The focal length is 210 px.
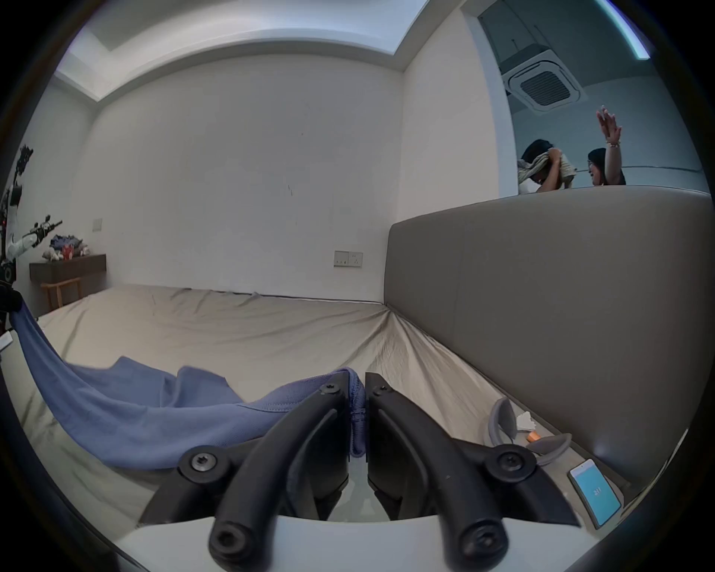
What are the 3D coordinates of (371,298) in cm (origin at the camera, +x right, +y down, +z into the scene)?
(9.1, 7.9, 134.8)

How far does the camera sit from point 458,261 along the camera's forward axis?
0.63 m

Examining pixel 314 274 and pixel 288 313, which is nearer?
pixel 288 313

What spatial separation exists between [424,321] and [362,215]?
758mm

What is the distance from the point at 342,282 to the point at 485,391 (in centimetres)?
101.0

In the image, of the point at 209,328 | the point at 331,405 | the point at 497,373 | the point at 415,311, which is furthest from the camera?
the point at 415,311

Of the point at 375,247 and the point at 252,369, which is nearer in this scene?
the point at 252,369

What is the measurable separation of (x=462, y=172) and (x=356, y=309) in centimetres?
82.5

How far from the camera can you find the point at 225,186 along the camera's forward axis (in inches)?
40.79

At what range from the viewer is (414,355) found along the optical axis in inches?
24.68

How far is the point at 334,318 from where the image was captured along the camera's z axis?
0.93 meters

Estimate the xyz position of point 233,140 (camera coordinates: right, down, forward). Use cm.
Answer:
(-78.6, -92.4, 98.1)

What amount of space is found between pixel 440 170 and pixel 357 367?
34.49 inches

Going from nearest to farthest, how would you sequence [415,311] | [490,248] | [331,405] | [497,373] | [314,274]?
[331,405] < [497,373] < [490,248] < [415,311] < [314,274]

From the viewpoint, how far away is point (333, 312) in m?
1.01

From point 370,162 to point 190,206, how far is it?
1190 millimetres

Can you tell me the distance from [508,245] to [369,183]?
100.9 cm

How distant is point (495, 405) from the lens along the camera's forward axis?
0.28 m

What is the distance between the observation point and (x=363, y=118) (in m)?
1.12

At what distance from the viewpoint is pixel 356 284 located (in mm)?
1320

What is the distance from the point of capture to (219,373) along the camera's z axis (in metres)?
0.42

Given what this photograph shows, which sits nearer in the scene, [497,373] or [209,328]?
[497,373]

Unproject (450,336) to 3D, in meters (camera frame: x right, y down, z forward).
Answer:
(0.308, 0.165, 0.644)
